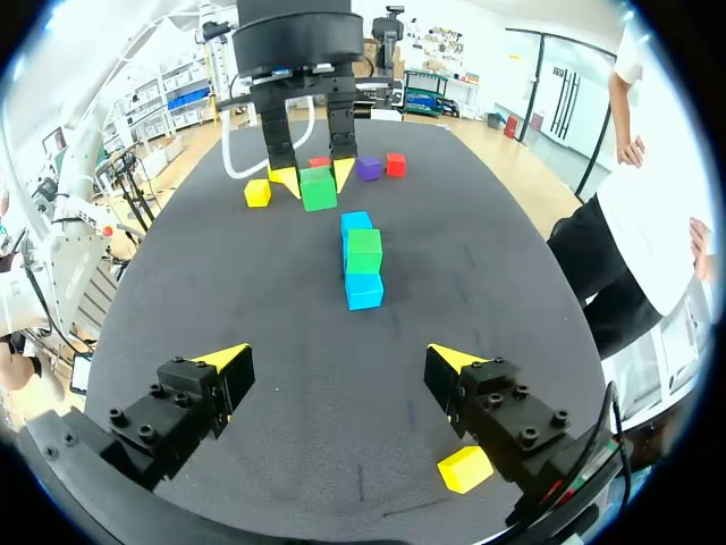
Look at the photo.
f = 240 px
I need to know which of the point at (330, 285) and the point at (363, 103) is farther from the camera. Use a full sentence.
Of the two, the point at (330, 285) and the point at (363, 103), the farther is the point at (363, 103).
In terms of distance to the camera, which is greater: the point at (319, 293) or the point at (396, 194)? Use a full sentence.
From the camera's viewpoint, the farther of the point at (319, 293) and the point at (396, 194) is the point at (396, 194).
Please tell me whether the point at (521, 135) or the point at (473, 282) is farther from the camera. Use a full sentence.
Of the point at (521, 135) and the point at (473, 282), the more remote from the camera is the point at (521, 135).
